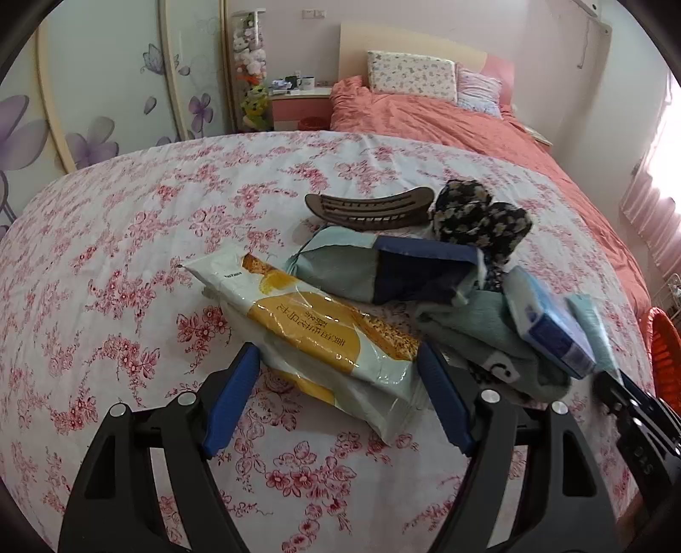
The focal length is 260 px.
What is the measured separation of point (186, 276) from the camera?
161mm

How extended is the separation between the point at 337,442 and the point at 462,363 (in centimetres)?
8.1

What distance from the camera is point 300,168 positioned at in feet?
0.82

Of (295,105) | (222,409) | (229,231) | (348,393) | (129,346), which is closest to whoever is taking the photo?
(222,409)

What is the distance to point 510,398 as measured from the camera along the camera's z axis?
0.388ft

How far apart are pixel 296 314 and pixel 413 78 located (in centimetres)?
197.2

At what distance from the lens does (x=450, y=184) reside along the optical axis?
0.17m

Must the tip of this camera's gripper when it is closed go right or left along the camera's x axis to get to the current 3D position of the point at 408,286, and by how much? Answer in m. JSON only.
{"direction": "right", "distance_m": 0.038}

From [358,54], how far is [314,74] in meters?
0.39

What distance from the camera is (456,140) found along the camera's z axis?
103.4 centimetres

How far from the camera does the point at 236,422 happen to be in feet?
0.26

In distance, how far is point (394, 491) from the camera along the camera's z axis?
0.09 m

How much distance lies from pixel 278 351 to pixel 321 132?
30.9cm

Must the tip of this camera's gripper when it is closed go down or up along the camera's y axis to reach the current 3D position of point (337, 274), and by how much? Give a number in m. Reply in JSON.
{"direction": "up", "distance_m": 0.037}

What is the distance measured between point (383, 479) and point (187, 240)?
0.680 feet

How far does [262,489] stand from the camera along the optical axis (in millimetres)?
89

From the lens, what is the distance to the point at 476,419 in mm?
65

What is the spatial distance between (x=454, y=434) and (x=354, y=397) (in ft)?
0.15

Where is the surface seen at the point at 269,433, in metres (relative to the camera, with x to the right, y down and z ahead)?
(-0.034, 0.075, 0.107)

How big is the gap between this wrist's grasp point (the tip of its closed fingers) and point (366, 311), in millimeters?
31

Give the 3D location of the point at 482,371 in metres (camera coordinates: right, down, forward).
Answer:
(0.083, 0.054, 0.129)

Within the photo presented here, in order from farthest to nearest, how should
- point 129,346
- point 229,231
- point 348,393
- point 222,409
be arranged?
point 229,231 → point 129,346 → point 348,393 → point 222,409

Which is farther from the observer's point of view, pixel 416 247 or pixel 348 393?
pixel 416 247

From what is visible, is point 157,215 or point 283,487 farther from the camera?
point 157,215

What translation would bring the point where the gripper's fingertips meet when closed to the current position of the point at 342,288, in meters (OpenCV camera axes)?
(0.002, -0.029, 0.022)

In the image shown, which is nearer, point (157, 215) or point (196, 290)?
point (196, 290)

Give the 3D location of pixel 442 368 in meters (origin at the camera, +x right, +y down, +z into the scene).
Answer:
(0.039, 0.034, 0.090)
